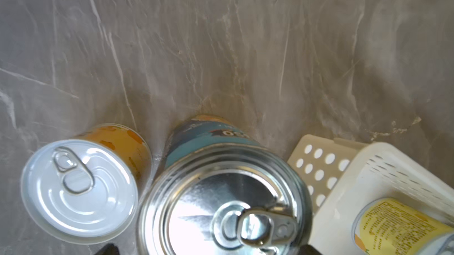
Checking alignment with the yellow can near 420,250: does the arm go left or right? right
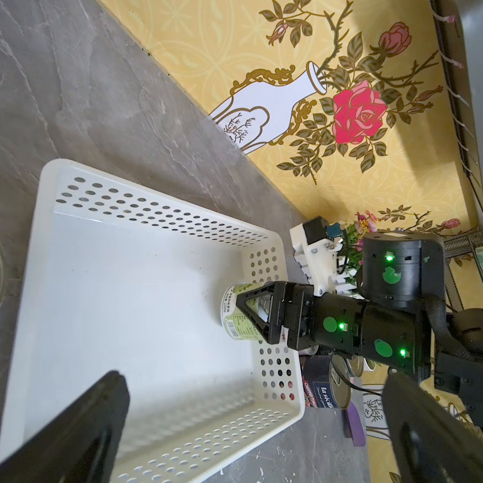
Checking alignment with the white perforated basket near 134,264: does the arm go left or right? left
